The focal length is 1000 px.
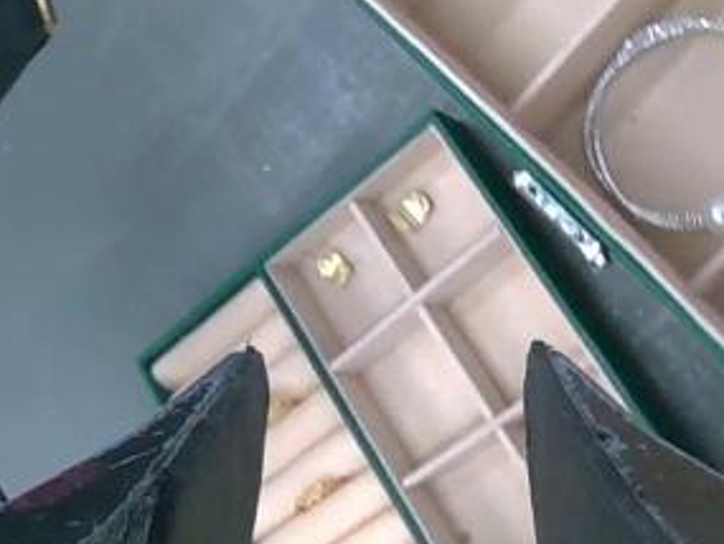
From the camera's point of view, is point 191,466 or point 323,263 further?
point 323,263

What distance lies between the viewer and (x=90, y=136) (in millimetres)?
442

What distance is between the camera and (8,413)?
0.454m

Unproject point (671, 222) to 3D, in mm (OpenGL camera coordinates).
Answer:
(99, 16, -312)

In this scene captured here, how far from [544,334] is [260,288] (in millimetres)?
107

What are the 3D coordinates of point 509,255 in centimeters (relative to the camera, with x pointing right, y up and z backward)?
(5.1, 0.6, -34.3)

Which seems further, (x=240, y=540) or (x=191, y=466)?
(x=240, y=540)

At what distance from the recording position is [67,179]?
446mm

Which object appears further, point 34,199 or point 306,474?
point 34,199

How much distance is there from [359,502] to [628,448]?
0.258m

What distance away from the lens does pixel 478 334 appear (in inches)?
13.74

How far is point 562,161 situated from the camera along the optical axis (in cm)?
30.2

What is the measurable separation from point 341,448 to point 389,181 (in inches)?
3.80

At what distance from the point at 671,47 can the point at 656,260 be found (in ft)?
0.283

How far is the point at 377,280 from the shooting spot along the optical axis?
36.7 cm

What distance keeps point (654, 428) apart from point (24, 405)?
27.7cm

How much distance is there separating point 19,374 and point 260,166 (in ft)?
0.497

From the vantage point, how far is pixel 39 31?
0.997 ft

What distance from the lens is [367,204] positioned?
14.21 inches

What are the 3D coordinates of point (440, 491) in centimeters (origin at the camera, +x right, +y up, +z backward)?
(2.8, -7.7, -35.1)

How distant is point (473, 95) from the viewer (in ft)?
0.960

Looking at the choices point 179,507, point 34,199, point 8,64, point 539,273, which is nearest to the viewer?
point 179,507

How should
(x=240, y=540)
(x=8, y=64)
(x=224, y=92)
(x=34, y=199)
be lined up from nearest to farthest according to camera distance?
1. (x=240, y=540)
2. (x=8, y=64)
3. (x=224, y=92)
4. (x=34, y=199)
